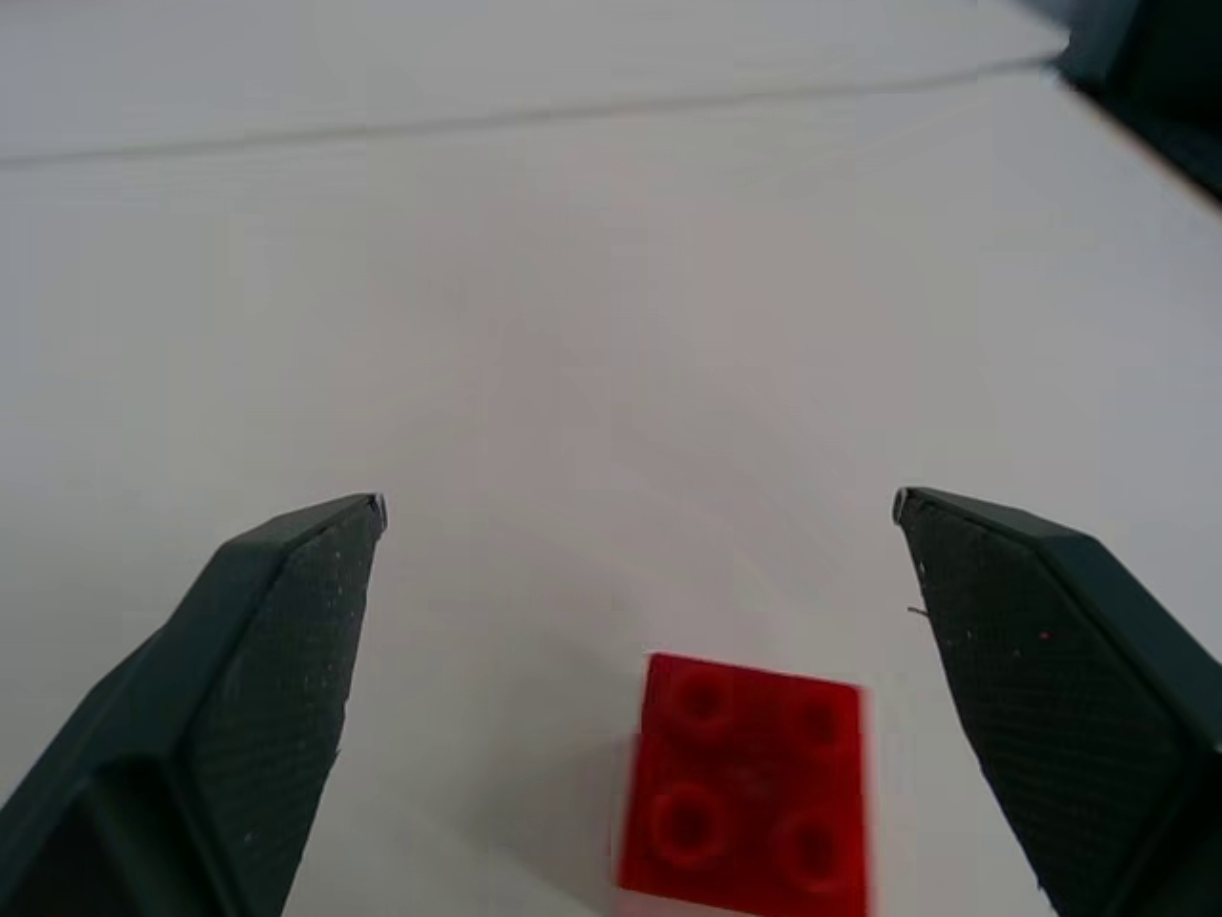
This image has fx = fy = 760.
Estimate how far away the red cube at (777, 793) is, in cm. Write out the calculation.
Real span ≈ 3.1 cm
Opposite edges: (632, 772), (865, 807)
Apparent span = √((865 - 632)² + (807 - 772)²) = 236 px
Distance from the camera = focal length × real span / apparent span = 760 × 3.1 / 236 = 10.0 cm
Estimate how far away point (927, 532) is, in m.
0.098
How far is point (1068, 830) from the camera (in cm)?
6.8
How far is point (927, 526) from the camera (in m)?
0.098
